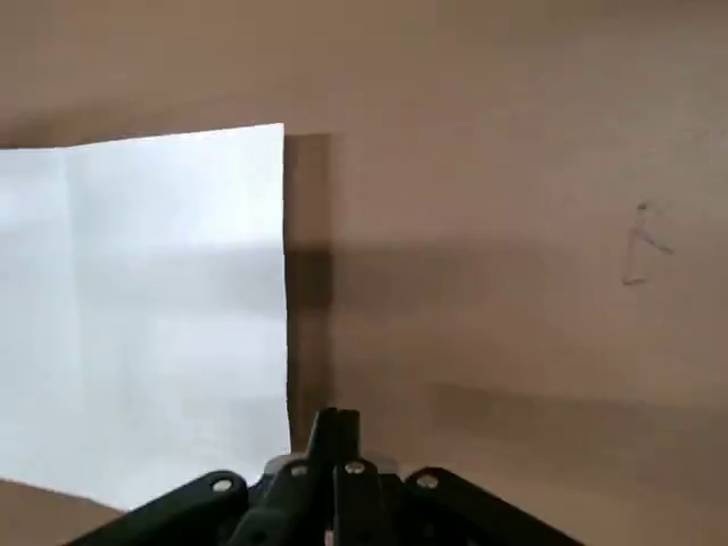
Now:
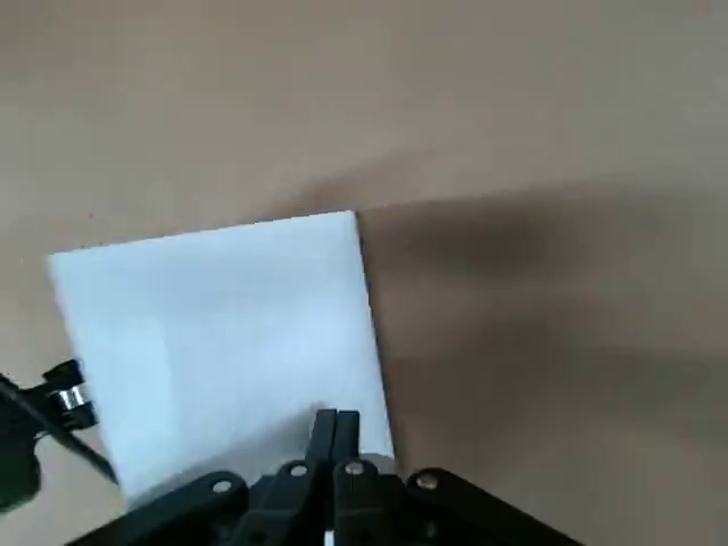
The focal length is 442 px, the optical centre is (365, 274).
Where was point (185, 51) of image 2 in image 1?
out of view
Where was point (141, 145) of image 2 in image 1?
out of view
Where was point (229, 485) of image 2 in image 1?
on the gripper
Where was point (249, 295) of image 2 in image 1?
out of view
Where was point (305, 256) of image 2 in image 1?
out of view
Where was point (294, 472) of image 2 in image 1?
on the gripper
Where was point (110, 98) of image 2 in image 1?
out of view
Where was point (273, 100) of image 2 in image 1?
out of view
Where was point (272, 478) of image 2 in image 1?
on the gripper
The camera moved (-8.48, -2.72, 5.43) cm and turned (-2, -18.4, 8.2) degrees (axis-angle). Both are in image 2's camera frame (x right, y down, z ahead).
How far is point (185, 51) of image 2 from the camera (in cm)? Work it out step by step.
In image 1: out of view, so can't triangulate
Estimated depth ~ 27.4 cm
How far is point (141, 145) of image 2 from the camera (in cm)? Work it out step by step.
In image 1: out of view, so can't triangulate
Estimated depth ~ 32.0 cm
